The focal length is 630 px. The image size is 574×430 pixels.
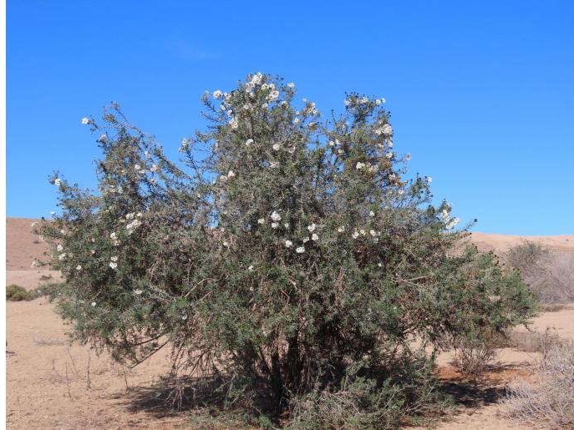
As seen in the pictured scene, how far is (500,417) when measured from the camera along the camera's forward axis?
8.22 metres

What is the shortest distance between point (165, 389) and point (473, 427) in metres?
5.04

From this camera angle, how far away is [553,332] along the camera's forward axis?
14643mm

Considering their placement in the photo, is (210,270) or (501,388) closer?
(210,270)

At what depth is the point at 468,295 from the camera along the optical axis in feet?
24.0

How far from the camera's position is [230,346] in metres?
6.64

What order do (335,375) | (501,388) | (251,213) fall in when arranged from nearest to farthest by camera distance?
(251,213), (335,375), (501,388)

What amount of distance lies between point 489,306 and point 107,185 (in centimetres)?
486

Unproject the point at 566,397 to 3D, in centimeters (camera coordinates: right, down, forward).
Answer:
(331, 215, 745)

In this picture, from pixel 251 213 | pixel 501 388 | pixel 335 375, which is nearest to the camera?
pixel 251 213

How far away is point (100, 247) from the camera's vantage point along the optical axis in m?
7.37

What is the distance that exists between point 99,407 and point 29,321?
39.8ft

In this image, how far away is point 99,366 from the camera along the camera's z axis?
488 inches

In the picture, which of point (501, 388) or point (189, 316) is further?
point (501, 388)

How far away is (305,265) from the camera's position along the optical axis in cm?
683

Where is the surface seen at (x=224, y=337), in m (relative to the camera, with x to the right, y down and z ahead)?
(-0.65, 1.27, 6.57)

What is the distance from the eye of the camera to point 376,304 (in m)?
6.59

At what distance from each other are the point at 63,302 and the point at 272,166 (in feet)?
11.2

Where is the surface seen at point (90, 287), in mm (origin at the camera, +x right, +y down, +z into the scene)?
(-2374, 879, 7669)

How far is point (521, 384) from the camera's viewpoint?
8543mm

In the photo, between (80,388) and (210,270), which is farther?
(80,388)

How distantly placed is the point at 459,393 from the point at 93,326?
5.63 m

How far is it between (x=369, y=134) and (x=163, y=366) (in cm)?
704
